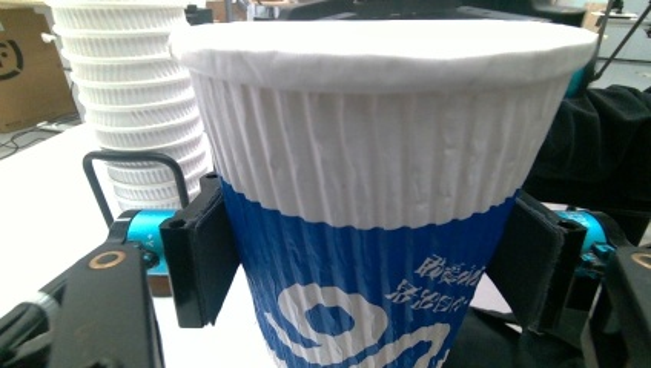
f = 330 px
The distance from the camera to the point at (203, 302) comes out to 78 mm.
Comparing how far the point at (244, 279) and the cup at (369, 190) are from the camera, the nearer is the cup at (369, 190).
Between the point at (588, 132) and the cup at (369, 190), the distance is 344 mm.
